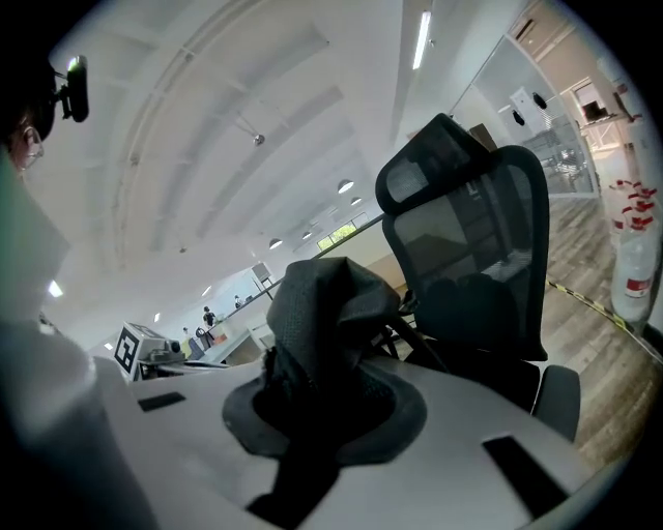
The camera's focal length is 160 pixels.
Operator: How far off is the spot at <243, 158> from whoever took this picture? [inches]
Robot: about 102.8 in
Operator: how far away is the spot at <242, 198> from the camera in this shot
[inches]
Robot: about 143.3 in
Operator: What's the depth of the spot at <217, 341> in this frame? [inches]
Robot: about 75.2 in
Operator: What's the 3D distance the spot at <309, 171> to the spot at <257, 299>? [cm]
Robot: about 373.3 cm
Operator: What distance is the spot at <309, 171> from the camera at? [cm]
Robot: about 383.2 cm
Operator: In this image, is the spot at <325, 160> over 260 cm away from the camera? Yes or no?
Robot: yes
